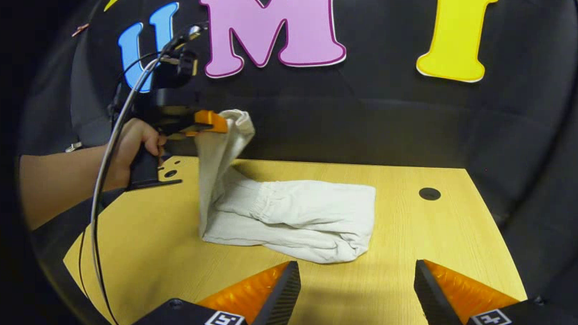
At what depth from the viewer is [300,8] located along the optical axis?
15.01 inches

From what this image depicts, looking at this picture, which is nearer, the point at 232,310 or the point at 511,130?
the point at 232,310

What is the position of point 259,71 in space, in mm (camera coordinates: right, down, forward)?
(-85, -245, 517)

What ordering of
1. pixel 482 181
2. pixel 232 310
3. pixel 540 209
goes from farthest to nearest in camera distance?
pixel 482 181 > pixel 540 209 > pixel 232 310

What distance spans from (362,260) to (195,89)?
64.3 cm

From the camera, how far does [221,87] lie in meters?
0.576

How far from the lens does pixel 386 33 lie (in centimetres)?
37.1

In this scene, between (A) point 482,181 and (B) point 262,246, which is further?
(A) point 482,181

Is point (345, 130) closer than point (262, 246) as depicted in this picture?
No

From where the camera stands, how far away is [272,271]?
0.138 meters

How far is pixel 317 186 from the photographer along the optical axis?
1.751 feet

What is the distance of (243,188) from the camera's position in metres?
0.584

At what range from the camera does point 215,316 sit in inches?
2.99

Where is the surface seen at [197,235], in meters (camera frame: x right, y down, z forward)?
(-0.224, 0.183, 0.482)

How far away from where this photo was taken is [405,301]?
0.260m

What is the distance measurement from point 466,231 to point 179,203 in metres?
0.735

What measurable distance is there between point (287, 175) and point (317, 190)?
0.528 feet

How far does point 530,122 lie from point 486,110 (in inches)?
6.29

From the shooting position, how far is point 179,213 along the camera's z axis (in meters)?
0.563

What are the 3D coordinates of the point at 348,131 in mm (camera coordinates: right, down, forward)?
(152, -94, 579)

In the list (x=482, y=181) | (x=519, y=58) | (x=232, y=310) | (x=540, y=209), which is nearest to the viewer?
(x=232, y=310)

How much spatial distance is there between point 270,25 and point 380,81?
0.954 ft

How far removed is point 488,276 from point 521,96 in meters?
0.501
